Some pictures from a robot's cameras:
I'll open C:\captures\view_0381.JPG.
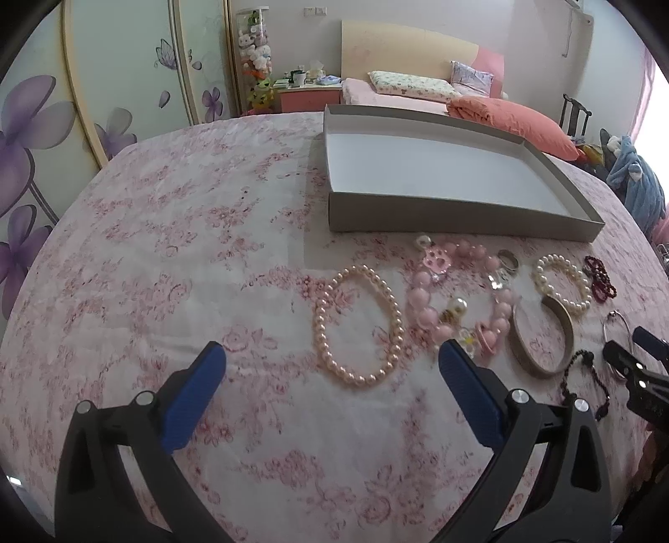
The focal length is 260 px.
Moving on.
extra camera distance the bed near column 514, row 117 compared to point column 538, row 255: 673 millimeters
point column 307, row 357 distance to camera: 128 millimeters
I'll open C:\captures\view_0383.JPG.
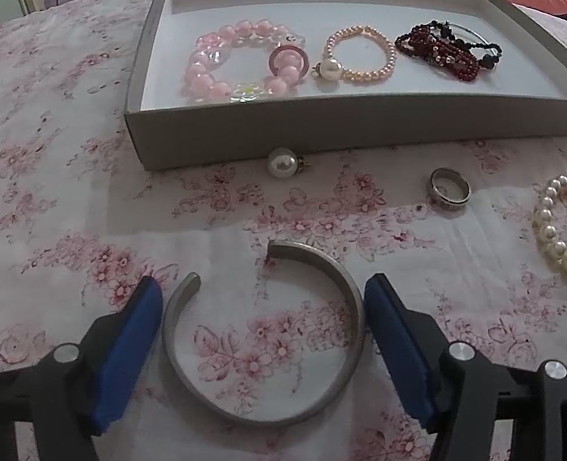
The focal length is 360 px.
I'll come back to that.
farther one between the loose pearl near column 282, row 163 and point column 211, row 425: the loose pearl near column 282, row 163
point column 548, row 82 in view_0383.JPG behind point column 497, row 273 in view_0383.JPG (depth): 89 millimeters
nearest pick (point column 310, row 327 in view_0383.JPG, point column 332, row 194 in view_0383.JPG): point column 310, row 327 in view_0383.JPG
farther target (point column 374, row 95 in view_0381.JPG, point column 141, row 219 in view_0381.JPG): point column 374, row 95 in view_0381.JPG
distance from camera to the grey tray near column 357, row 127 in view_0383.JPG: 149 millimeters
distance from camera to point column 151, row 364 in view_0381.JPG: 117 millimeters
